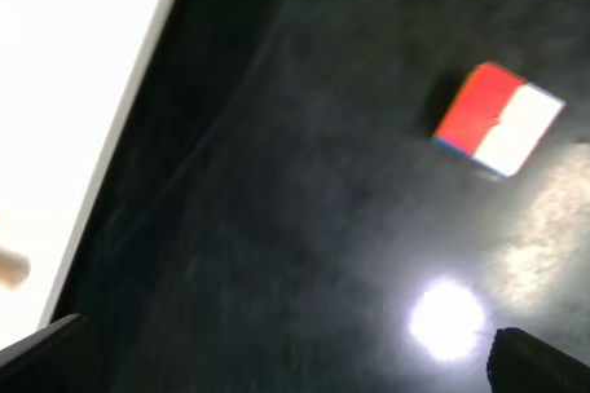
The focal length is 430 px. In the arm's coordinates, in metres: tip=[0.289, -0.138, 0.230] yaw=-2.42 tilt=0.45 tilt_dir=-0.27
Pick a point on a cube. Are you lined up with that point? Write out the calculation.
Cube: at (496, 119)
Where the gripper would land: (378, 203)
Error right in the image ≈ 0.070 m
Error up in the image ≈ 0.060 m
Image right, in the arm's axes = (cos(yaw), sin(yaw)) = (cos(-2.42), sin(-2.42)) = (-0.751, -0.661)
Image up, in the arm's axes = (-sin(yaw), cos(yaw)) = (0.661, -0.751)
Move = error right × image right + error up × image up = 0.070 × (-0.751, -0.661) + 0.060 × (0.661, -0.751) = (-0.013, -0.091) m
Goal = tip + move = (0.289, -0.138) + (-0.013, -0.091) = (0.276, -0.229) m
Distance to move = √((-0.013)² + (-0.091)²) = 0.092 m
Lined up (within 0.02 m)? 0.092 ≥ 0.02, so no
